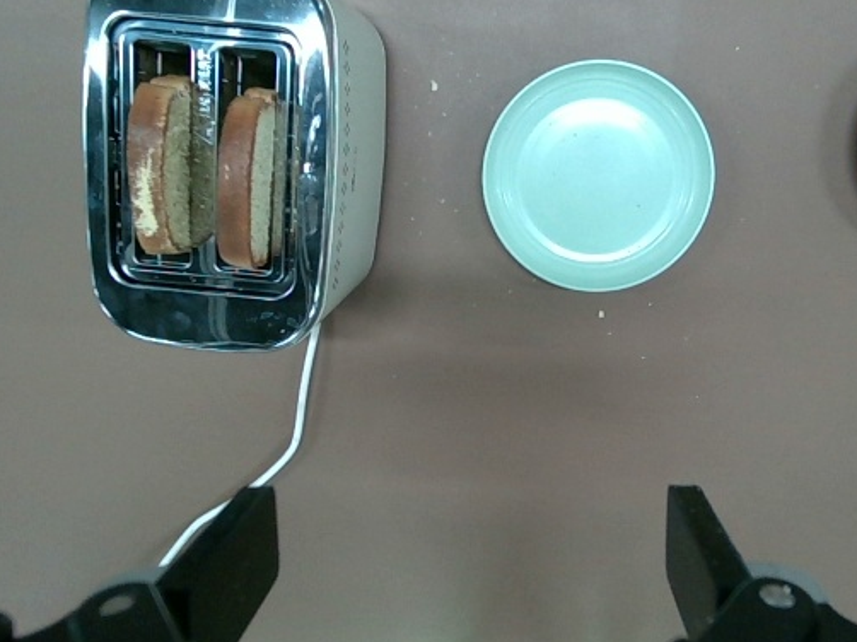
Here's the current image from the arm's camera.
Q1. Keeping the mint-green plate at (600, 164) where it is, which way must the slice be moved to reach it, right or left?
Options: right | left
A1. right

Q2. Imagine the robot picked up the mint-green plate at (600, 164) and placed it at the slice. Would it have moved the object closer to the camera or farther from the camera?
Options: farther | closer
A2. closer

